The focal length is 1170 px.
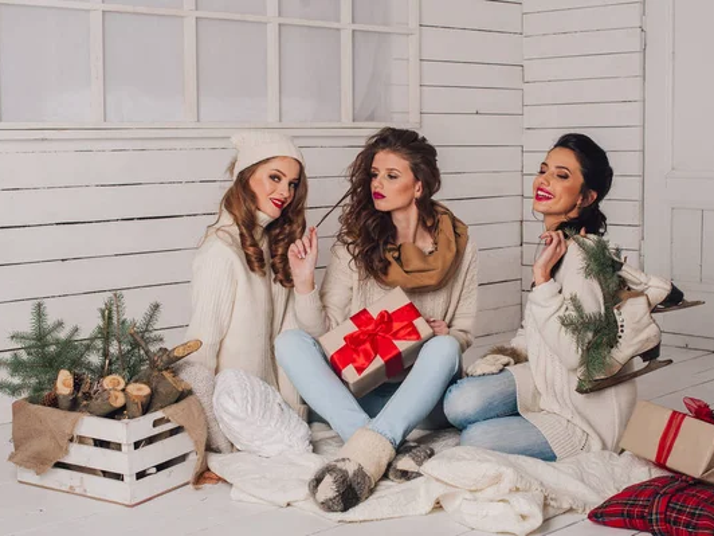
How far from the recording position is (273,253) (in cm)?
344

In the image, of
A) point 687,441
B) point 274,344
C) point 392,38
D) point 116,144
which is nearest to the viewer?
point 687,441

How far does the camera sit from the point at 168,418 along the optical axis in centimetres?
302

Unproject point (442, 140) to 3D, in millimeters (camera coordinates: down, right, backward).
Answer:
(-551, 368, -5050)

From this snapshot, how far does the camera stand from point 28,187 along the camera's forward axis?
12.5ft

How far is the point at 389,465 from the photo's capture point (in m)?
3.02

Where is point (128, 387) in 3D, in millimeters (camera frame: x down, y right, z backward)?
(303, -580, -2976)

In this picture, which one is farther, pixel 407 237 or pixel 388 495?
pixel 407 237

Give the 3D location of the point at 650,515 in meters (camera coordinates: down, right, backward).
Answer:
(0.57, 0.68, -2.69)

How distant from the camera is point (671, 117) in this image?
4910 millimetres

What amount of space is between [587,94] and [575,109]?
0.29ft

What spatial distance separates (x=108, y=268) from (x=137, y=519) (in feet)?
4.53

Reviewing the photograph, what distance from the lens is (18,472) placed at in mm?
3170

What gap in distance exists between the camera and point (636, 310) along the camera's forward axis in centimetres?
301

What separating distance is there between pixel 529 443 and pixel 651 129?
7.62ft

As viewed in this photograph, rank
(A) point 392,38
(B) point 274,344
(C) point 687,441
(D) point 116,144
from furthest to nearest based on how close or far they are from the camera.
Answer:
(A) point 392,38, (D) point 116,144, (B) point 274,344, (C) point 687,441

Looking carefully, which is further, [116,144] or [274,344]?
[116,144]

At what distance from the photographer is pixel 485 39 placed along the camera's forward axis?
5.19m

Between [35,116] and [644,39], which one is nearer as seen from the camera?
[35,116]

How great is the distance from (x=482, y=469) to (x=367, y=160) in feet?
3.56

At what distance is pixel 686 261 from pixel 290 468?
2.51 meters

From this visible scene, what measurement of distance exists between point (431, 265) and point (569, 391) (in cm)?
56

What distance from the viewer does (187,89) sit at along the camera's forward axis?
13.6 feet
